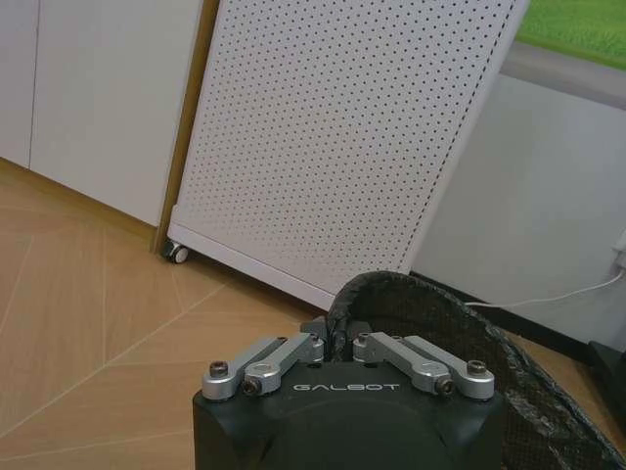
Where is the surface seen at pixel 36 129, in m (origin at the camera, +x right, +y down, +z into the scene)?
(-0.689, -0.281, 0.951)

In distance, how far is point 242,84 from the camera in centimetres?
78.4

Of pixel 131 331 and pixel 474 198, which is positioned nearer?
pixel 131 331

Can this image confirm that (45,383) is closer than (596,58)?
Yes

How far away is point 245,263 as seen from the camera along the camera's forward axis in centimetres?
88.2

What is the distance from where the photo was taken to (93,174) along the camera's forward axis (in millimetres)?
935

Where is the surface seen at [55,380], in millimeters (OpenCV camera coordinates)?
(-364, 194, 540)

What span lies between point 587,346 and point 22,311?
1379mm

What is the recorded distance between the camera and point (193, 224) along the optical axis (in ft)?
2.962

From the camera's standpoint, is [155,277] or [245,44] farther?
[155,277]

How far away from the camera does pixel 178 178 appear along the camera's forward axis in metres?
0.891

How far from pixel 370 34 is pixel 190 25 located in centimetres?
36.7

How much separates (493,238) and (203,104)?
900 millimetres

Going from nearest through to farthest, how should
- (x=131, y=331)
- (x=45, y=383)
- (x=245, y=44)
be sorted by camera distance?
(x=45, y=383) < (x=131, y=331) < (x=245, y=44)

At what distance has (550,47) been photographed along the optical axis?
1.007 meters

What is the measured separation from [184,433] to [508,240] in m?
1.024

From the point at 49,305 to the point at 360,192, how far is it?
1.970 feet

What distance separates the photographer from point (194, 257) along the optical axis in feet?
3.291

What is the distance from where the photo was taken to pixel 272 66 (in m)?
0.755

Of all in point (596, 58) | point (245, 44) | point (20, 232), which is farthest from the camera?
point (596, 58)

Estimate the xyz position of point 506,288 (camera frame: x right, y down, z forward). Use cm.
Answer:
(59.7, 14.2, 119.3)

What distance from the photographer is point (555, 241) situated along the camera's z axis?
1118mm

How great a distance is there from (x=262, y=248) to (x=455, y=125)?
46.3cm
